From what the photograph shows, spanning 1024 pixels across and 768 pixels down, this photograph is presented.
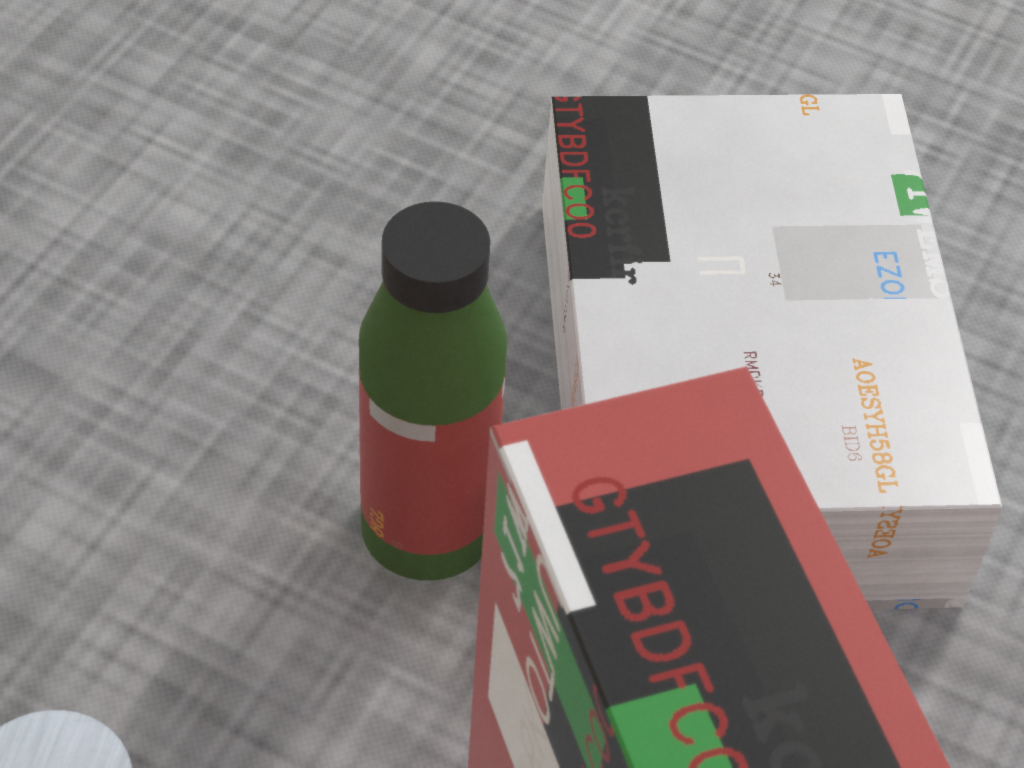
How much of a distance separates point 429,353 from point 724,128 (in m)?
0.184

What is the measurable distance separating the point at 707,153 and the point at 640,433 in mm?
289

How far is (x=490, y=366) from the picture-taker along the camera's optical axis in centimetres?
61.7

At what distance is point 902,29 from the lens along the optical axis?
0.861 meters

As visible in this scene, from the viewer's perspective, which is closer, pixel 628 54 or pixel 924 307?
pixel 924 307

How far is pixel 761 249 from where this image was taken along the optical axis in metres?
0.706

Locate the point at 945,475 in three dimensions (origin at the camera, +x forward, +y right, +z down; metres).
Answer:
(0.652, 0.131, 0.028)

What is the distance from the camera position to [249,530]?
0.696m

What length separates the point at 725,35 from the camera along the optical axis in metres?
0.854

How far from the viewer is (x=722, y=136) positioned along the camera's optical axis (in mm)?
738

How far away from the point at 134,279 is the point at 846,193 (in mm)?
250

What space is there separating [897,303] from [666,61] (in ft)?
0.624

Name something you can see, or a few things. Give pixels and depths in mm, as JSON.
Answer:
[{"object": "box", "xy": [785, 295], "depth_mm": 694}]

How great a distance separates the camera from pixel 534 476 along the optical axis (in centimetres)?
45.2

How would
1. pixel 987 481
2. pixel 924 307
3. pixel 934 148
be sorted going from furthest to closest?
pixel 934 148 > pixel 924 307 > pixel 987 481

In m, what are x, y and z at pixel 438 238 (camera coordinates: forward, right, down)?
(0.594, -0.020, -0.040)

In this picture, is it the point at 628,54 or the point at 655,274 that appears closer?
the point at 655,274

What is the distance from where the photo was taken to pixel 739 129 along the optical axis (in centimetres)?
74.0
